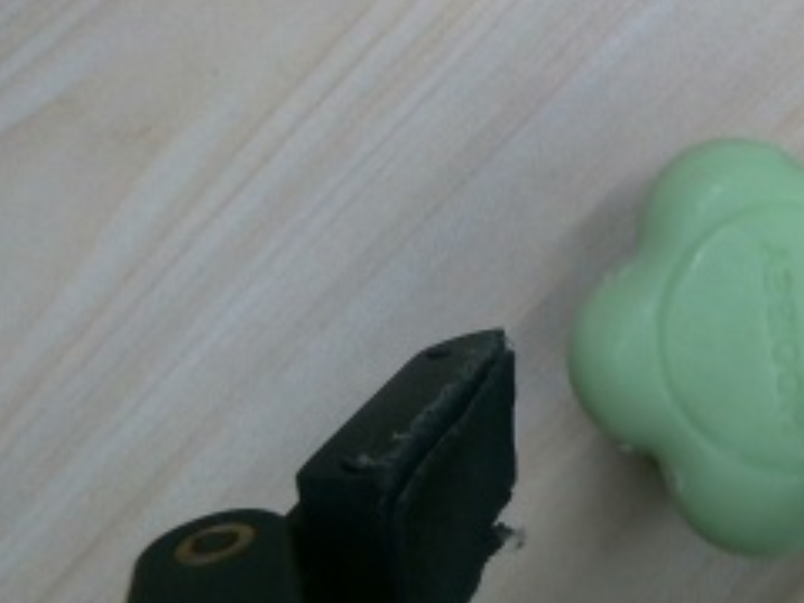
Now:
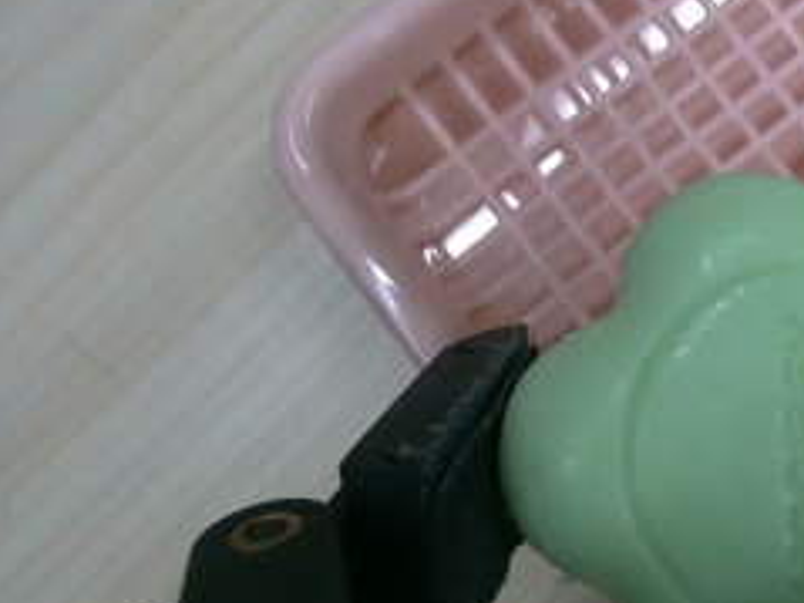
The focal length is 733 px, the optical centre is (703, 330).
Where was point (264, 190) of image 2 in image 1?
out of view
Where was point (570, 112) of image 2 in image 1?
out of view
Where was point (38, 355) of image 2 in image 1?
out of view
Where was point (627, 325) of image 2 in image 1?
moved
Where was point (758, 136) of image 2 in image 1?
out of view
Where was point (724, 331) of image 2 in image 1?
moved
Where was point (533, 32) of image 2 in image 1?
out of view
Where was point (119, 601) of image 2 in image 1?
out of view
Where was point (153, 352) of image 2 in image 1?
out of view
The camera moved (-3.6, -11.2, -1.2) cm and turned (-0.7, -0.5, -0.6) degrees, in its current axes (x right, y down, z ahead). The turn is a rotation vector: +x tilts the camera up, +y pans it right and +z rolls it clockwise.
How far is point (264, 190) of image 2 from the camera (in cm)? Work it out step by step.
Match in image 1: out of view, so can't triangulate
Depth ≈ 16.0 cm
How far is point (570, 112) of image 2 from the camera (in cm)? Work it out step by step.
Match in image 1: out of view, so can't triangulate
Depth ≈ 15.5 cm
